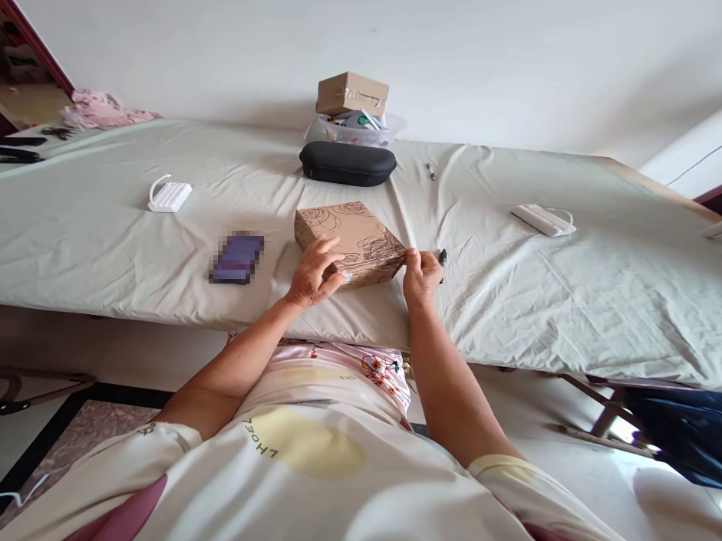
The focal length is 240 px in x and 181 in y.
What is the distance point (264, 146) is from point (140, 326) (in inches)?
40.35

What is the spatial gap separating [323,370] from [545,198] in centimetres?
96.7

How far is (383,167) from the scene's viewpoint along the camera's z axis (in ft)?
2.419

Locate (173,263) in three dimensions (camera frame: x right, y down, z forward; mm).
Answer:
(-389, -18, 434)

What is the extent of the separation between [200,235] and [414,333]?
0.520 meters

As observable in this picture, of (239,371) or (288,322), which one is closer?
(239,371)

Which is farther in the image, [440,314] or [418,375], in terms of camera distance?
[440,314]

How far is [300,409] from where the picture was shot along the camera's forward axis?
0.778 ft

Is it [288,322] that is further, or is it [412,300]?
[412,300]

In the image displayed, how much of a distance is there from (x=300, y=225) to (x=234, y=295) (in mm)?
214

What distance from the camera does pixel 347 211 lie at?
45.9cm

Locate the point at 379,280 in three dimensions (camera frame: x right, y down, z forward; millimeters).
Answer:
(33, 28, 521)

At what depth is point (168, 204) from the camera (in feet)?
1.682

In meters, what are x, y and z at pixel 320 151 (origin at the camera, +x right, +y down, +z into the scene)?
(-0.120, -0.451, 0.686)

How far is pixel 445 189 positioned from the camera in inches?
32.86

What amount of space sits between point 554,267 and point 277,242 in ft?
2.089

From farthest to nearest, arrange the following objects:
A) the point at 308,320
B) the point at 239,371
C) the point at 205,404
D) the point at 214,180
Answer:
the point at 214,180
the point at 308,320
the point at 239,371
the point at 205,404

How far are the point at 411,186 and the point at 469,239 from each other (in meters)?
0.301

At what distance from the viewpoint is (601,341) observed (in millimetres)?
535

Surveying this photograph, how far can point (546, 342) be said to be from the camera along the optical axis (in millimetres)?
497

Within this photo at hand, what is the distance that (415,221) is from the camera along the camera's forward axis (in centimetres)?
68.0

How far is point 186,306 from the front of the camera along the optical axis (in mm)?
379

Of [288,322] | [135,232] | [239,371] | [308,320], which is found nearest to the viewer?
[239,371]
